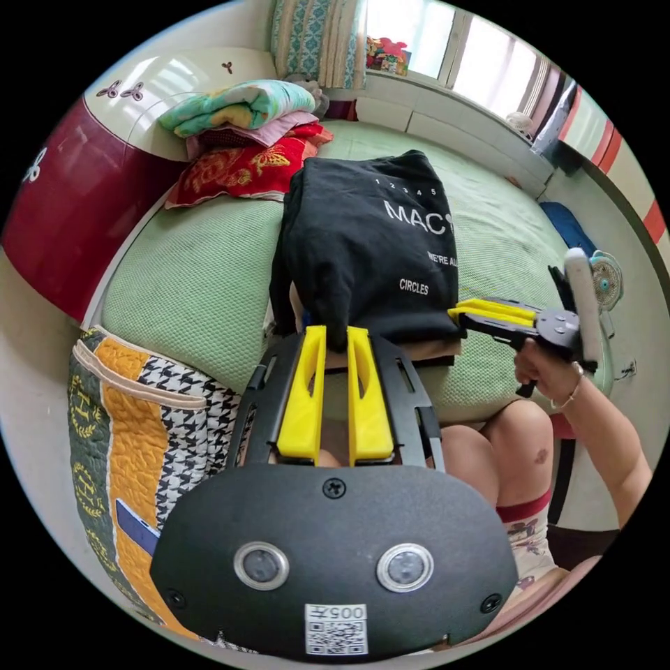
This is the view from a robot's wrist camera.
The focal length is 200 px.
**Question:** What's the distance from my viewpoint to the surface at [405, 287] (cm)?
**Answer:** 24.9 centimetres

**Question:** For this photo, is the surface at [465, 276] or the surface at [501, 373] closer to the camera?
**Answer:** The surface at [501, 373]

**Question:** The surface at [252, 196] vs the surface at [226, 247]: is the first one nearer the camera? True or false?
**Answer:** False

